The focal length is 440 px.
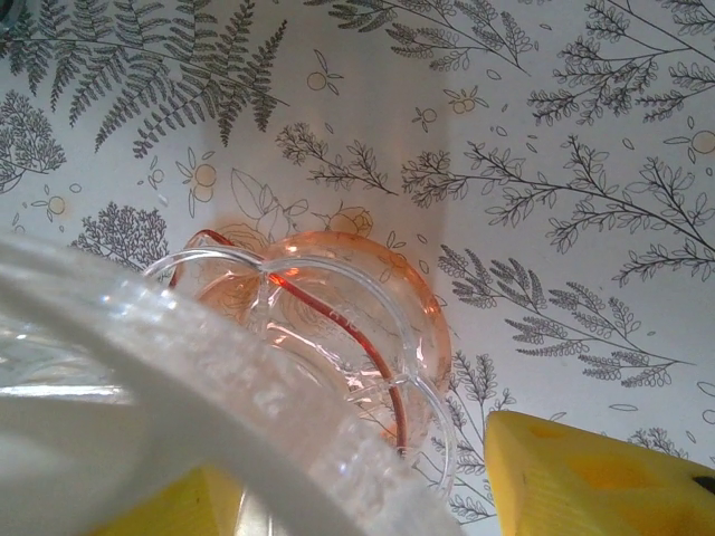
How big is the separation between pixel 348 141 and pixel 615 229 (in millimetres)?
118

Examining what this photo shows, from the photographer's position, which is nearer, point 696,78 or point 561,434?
point 561,434

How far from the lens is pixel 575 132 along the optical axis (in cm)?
17.8

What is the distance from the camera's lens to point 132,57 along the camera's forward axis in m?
0.205

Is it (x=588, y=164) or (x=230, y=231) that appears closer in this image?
(x=588, y=164)

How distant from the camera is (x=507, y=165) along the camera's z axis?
18.2 cm

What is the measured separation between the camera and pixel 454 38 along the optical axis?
0.182 metres

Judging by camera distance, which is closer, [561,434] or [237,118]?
[561,434]

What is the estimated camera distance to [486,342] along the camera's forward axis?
0.189 m

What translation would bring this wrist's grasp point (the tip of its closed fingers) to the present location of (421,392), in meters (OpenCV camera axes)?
(0.025, 0.019, 0.097)

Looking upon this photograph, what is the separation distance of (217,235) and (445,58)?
0.128 m

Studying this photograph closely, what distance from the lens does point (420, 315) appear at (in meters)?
0.190

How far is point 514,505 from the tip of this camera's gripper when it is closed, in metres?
0.031

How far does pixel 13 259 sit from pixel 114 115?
0.291 feet

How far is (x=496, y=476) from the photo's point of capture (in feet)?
0.291

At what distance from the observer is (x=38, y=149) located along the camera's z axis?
0.216m

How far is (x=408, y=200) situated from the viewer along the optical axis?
190 millimetres

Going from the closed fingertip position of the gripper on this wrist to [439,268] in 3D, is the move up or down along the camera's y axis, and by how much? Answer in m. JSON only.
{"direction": "up", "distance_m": 0.035}

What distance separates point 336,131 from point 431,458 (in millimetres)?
152

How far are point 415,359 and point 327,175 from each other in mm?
89

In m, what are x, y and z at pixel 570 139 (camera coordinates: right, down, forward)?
(0.086, -0.053, 0.178)

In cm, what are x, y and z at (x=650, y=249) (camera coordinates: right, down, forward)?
(11.8, -0.7, 17.6)

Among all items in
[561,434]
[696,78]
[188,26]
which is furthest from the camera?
[188,26]

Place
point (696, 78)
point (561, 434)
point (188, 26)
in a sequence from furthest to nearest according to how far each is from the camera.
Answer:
point (188, 26), point (696, 78), point (561, 434)

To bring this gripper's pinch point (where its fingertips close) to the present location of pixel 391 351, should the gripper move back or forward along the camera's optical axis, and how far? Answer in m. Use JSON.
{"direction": "forward", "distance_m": 0.096}

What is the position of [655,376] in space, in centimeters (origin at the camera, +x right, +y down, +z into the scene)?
(12.2, 4.5, 17.9)

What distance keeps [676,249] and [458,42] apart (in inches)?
4.85
